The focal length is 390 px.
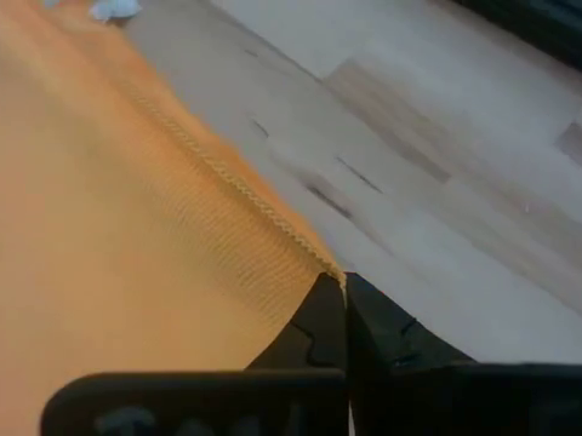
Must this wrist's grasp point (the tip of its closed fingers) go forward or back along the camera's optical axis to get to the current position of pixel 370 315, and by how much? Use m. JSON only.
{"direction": "back", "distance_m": 0.032}

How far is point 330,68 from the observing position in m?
0.23

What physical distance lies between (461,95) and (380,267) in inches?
4.22

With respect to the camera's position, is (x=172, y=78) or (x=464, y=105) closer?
(x=464, y=105)

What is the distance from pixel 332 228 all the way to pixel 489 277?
7.4cm

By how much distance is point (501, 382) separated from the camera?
0.04m

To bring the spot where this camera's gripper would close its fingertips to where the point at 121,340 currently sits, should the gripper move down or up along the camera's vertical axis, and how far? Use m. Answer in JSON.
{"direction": "down", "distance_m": 0.038}

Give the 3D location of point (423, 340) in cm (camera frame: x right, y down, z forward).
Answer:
(2.3, 2.1, 6.7)

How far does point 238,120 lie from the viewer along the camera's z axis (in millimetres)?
221

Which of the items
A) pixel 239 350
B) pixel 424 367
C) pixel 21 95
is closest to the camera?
pixel 424 367

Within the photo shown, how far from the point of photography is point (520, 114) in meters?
0.20

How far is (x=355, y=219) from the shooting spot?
19.2cm

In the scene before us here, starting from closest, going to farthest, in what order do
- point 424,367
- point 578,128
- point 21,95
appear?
point 424,367 < point 578,128 < point 21,95

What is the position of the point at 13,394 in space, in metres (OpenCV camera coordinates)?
(-0.124, 0.079, 0.176)

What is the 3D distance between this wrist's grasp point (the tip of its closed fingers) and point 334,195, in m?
0.09

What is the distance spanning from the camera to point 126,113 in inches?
8.45

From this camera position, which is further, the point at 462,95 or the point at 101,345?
the point at 462,95

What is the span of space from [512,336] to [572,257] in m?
0.05

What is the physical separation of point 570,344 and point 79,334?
21.8 cm

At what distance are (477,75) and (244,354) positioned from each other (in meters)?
0.19

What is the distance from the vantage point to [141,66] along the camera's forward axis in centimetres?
23.9

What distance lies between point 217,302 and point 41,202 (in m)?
0.12

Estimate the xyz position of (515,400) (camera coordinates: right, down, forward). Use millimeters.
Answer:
(20, 16, 34)

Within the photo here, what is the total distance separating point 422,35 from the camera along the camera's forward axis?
0.23 meters

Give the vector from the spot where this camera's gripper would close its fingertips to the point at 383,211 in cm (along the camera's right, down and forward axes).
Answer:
(3.3, -2.2, 8.3)

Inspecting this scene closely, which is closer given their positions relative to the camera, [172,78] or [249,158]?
[249,158]

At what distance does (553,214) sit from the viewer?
0.596ft
